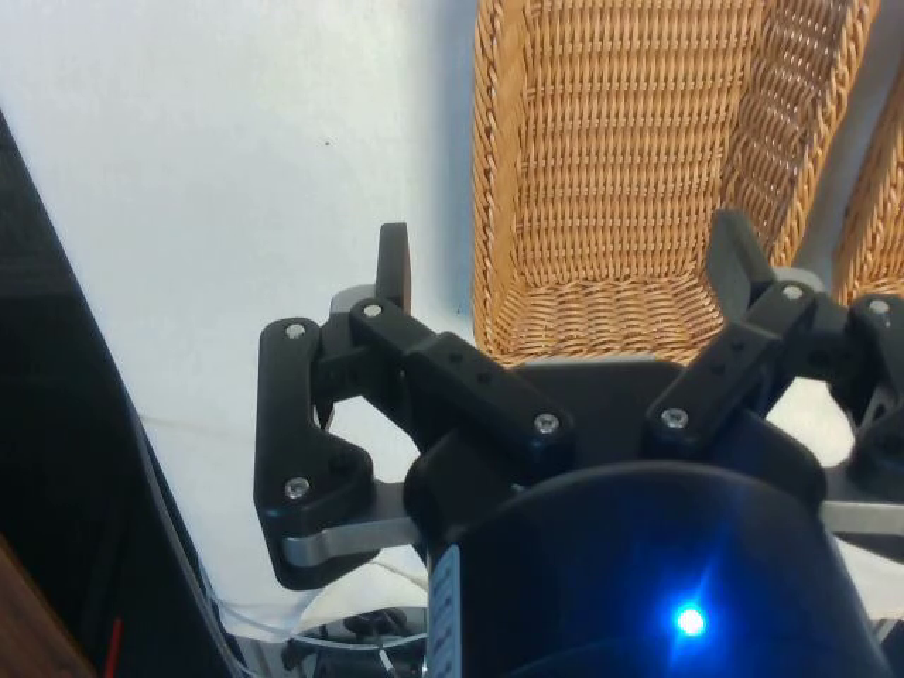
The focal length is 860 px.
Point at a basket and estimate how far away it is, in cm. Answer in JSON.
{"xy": [632, 116], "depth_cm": 51.8}
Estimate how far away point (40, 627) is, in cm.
100.3
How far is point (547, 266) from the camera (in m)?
0.60
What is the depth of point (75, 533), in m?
1.25
